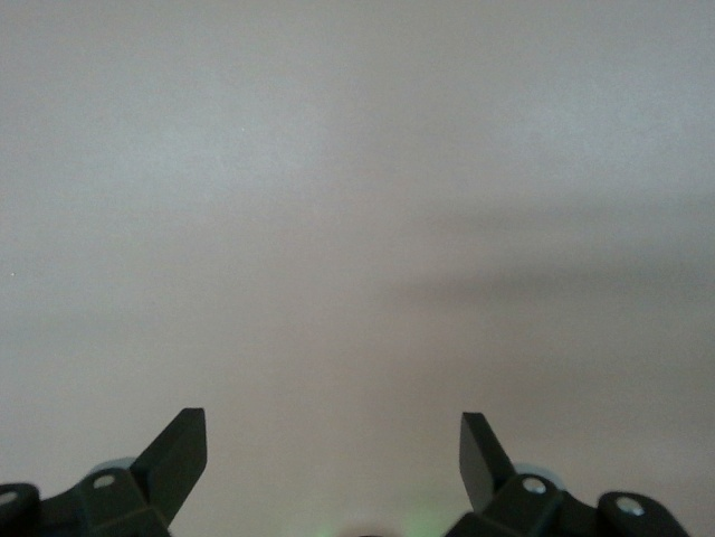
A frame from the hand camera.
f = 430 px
- I'd like the distance from the camera to the spot at (21, 337).
- 61.5 centimeters
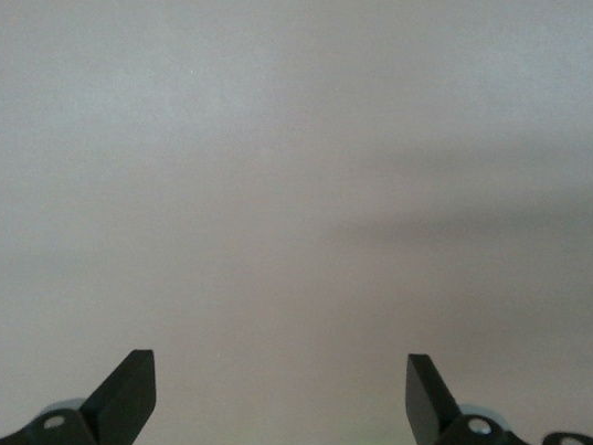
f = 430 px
- I'd like the distance from the camera to the spot at (210, 406).
- 66.0 centimeters
